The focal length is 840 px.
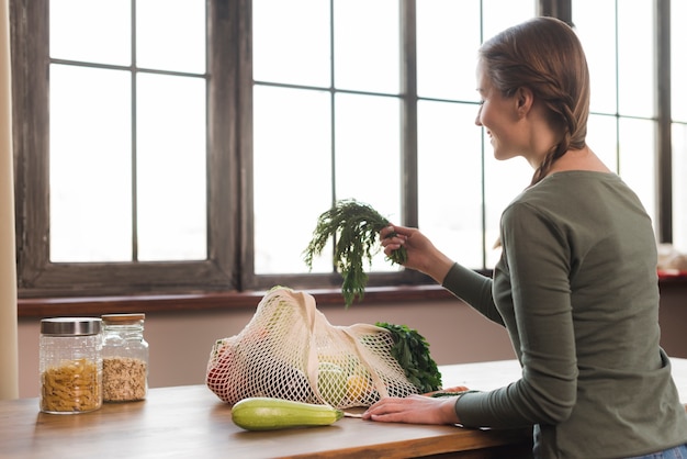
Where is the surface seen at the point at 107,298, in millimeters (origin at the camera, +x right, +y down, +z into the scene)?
(-725, 210, 2572)

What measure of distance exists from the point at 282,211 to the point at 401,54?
32.2 inches

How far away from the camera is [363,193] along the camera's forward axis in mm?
3168

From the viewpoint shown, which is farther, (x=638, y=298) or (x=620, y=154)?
(x=620, y=154)

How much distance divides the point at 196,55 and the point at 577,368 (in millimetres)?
1880

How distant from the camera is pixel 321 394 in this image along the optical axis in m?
1.55

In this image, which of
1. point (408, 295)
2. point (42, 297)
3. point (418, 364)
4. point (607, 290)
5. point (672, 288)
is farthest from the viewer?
point (672, 288)

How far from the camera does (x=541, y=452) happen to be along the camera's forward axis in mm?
1377

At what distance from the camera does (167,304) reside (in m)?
2.57

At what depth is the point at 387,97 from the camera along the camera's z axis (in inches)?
128

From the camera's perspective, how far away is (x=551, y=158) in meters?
1.43

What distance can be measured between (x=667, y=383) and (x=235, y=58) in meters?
1.91

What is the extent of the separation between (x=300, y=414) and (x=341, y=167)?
5.91ft

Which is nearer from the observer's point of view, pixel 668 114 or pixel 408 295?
pixel 408 295

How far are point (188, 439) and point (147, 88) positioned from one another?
64.8 inches

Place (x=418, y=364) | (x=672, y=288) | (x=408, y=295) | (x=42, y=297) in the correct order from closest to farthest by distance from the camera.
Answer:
(x=418, y=364), (x=42, y=297), (x=408, y=295), (x=672, y=288)

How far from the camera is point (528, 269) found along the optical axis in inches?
51.1

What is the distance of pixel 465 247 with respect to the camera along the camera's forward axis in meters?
3.40

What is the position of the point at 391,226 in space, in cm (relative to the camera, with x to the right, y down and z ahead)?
(10, -1, 181)

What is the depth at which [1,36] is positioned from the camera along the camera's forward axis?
7.23 feet

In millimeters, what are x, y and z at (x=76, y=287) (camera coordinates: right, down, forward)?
(-825, 178, 2590)

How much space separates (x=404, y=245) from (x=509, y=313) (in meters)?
0.46

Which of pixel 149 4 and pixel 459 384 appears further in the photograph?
pixel 149 4
